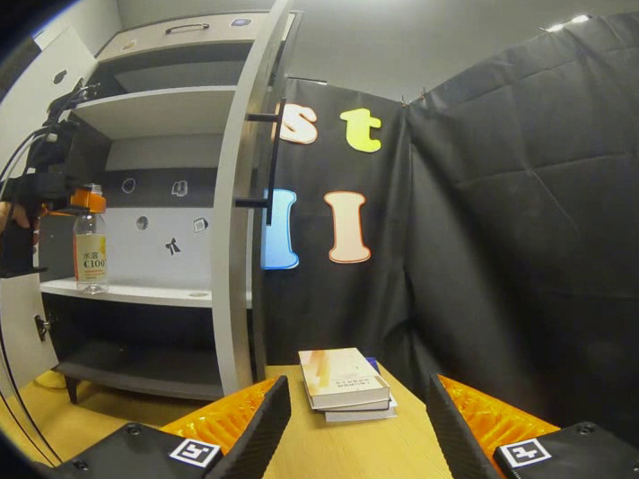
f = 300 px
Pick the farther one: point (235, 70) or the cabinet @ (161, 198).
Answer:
The cabinet @ (161, 198)
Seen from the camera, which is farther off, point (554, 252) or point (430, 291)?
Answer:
Point (430, 291)
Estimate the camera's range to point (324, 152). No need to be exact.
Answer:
1090 millimeters
